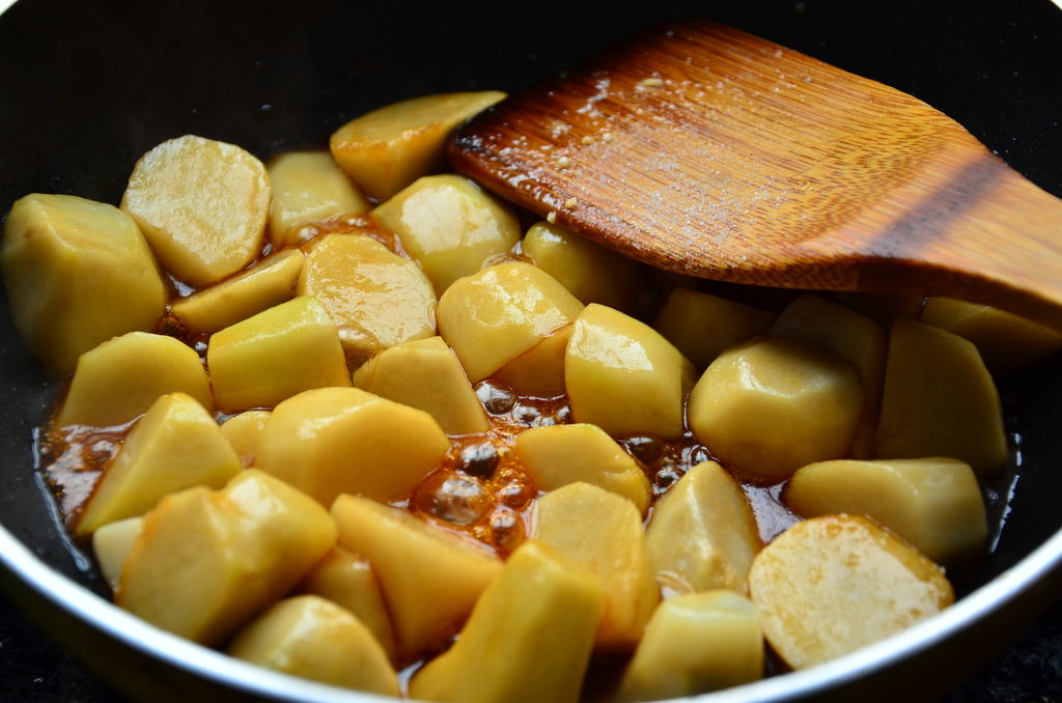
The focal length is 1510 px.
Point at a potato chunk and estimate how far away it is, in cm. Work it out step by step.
Pixel: (221, 556)
Endpoints: (119, 605), (320, 507)
Apparent size = √((320 - 119)² + (605 - 507)²) = 224 px
Real size ≈ 4.2 cm
Distance = focal length · real size / apparent size = 1510 · 4.2 / 224 = 28.3 cm
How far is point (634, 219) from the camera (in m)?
0.370
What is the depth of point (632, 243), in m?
0.366
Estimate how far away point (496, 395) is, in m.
0.361
